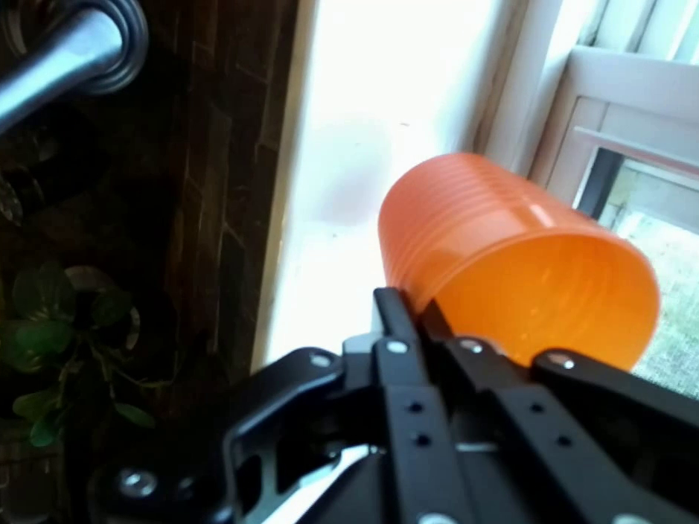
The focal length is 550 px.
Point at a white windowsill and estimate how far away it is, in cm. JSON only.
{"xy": [334, 224], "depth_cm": 23.9}
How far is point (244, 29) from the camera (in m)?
0.304
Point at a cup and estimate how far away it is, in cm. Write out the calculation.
Position in the image: (453, 205)
Endpoints: (384, 200), (650, 339)
Size in pixels = sqrt((650 - 384)^2 + (339 - 200)^2) = 300 px
Physical size ≈ 9.7 cm
Depth = focal length * physical size / size in pixels = 550 * 9.7 / 300 = 17.8 cm
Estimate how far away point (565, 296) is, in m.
0.186
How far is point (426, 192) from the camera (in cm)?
18.6
